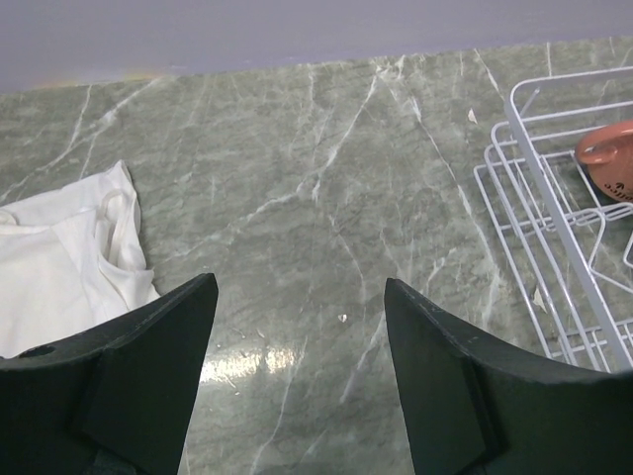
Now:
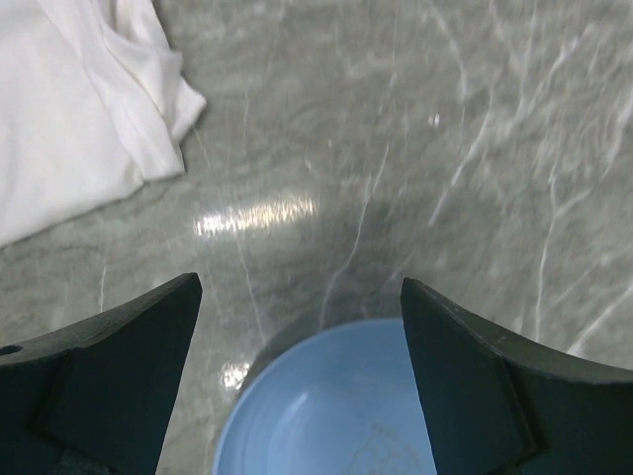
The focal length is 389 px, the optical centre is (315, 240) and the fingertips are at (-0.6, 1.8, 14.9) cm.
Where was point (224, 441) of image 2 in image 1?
out of view
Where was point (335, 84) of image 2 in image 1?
[268, 290]
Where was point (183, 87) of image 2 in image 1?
[152, 292]
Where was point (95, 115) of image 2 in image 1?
[81, 313]
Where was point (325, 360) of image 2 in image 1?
out of view
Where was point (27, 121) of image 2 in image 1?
[28, 317]
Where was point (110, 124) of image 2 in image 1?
[91, 320]
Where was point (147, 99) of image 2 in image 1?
[123, 304]
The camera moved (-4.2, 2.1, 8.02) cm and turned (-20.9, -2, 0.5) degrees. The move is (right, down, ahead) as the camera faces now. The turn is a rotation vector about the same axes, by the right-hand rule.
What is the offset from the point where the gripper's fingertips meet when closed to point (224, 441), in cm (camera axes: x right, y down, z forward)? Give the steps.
In image 1: out of view, so can't triangulate
Depth ≈ 21.9 cm
Right of the camera ≈ -5.1 cm
Down from the camera ≈ 11.5 cm
Offset = (right, down, depth) - fingertips = (-5.1, 11.5, 21.9) - (-0.6, 1.8, 14.9) = (-4.5, 9.7, 7.0) cm
If I closed now, would that point be between the fingertips? no
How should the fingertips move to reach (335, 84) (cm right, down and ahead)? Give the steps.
In image 1: (268, 290)
Lens distortion: small
Without the rotation = (268, 290) rotated by (20.9, 2, -0.5) degrees = (281, 146)
Shift in y = 146 - 84 = 62 px
Pixels from centre = 146 - 240 = -94 px
Depth = (focal length × move down - pixels from centre × move ahead) / shift = (389 × 2.1 - (-94) × 8.02) / 62 = (816.9 - (-753.88)) / 62 = 1570.78 / 62 = 25.3 cm
Right of the camera = (x - centre x) × depth / focal length = (335 - 315) × 25.3 / 389 = 1.3 cm
Down from the camera = (y - centre y) × depth / focal length = (84 - 240) × 25.3 / 389 = -10.1 cm
Offset = (right, down, depth) - fingertips = (1.3, -10.1, 25.3) - (-0.6, 1.8, 14.9) = (1.9, -11.9, 10.4) cm
If I closed now, would that point be between the fingertips? no
